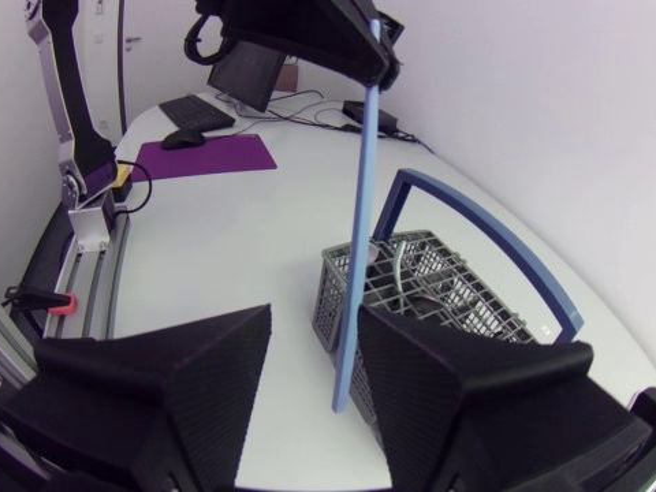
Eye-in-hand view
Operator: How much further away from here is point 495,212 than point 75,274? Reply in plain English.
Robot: Point 495,212 is more remote from the camera than point 75,274 by 40 cm.
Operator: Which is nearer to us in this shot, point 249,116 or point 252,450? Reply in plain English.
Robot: Point 249,116 and point 252,450 differ in depth, and the closer of them is point 252,450.
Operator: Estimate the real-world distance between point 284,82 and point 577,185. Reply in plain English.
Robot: Going straight from point 284,82 to point 577,185 covers 211 cm.
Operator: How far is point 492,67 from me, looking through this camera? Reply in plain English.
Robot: Point 492,67 appears at a camera distance of 67 cm.
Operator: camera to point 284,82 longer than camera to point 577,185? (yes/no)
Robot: yes
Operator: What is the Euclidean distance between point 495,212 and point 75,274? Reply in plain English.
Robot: The distance separating point 495,212 and point 75,274 is roughly 88 cm.
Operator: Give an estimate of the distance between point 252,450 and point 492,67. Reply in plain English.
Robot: The vector from point 252,450 to point 492,67 has a length of 97 cm.
